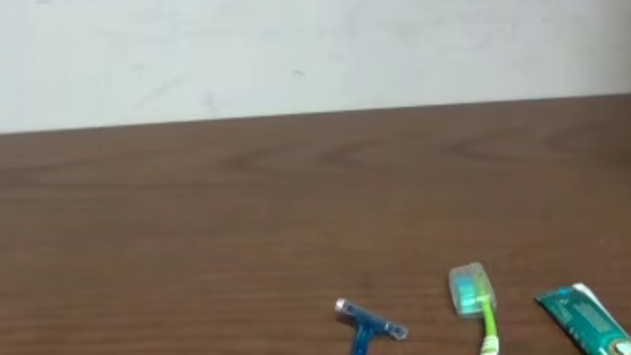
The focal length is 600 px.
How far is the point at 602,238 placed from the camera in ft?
1.356

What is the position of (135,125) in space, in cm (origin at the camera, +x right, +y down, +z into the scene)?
(-18.1, -5.1, 61.7)

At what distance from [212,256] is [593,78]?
443 millimetres

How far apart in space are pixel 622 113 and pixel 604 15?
98mm

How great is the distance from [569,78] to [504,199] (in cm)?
22.5

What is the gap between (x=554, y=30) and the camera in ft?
1.942

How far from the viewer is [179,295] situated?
384 mm

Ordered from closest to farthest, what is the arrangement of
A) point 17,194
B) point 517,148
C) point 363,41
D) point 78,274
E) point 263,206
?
1. point 78,274
2. point 263,206
3. point 17,194
4. point 517,148
5. point 363,41

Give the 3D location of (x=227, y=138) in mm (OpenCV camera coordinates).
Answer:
(-84, -36, 581)

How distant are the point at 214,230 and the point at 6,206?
18.1 cm

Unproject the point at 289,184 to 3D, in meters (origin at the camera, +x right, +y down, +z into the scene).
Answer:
(-0.021, 0.007, 0.498)

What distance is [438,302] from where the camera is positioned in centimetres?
36.4

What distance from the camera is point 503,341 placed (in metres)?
0.332

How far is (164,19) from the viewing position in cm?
56.7

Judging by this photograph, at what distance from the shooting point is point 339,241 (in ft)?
1.398

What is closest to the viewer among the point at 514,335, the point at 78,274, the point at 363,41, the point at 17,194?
the point at 514,335

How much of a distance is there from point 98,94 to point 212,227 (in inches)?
9.15

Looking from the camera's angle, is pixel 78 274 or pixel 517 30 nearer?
pixel 78 274

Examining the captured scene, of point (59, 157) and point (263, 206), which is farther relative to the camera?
point (59, 157)

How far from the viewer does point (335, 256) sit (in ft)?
1.348

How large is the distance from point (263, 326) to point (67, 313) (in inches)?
4.96

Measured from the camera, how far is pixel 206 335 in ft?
1.147

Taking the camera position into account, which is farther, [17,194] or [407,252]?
[17,194]
